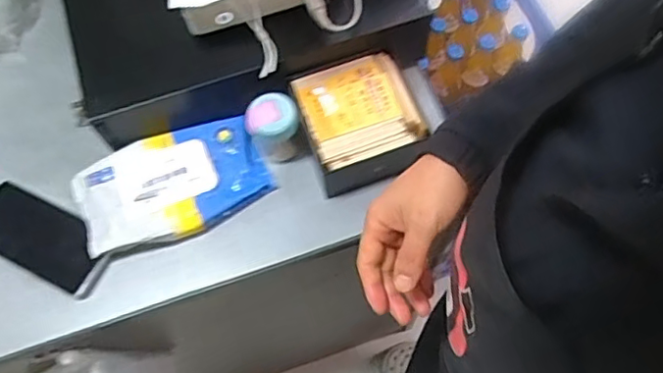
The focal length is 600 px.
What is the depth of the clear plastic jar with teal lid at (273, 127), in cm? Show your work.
Edge pixels: (273, 92), (273, 162)
Actual span: about 7.5 cm
Apparent span = 162 - 92 = 70 px
Distance = focal length * actual span / apparent span = 600 * 7.5 / 70 = 64.3 cm
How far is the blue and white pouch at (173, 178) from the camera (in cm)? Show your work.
Edge pixels: (79, 211), (264, 161)
Actual span: about 20.4 cm
Apparent span = sqrt((264 - 79)^2 + (211 - 161)^2) = 192 px
Distance = focal length * actual span / apparent span = 600 * 20.4 / 192 = 63.8 cm
